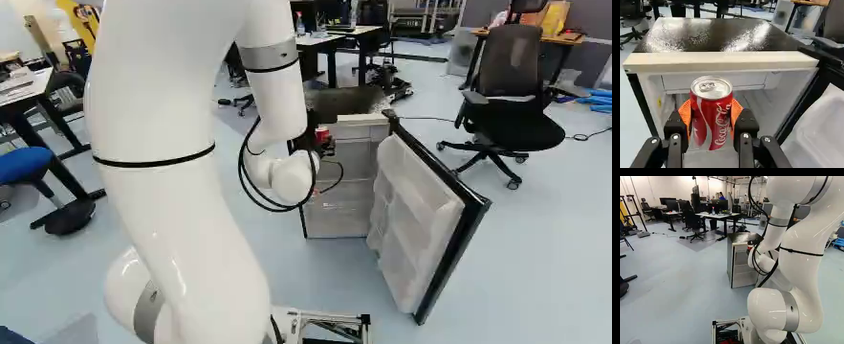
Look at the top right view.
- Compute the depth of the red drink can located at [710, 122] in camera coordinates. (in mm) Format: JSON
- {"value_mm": 178}
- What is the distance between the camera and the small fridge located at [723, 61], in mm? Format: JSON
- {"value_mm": 281}
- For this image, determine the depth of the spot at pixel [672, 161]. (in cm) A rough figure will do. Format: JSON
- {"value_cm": 10}
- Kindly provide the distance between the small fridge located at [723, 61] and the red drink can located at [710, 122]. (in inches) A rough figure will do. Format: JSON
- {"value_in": 6}
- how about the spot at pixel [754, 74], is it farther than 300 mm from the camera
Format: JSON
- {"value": true}
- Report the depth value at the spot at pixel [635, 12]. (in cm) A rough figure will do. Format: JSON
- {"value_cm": 158}
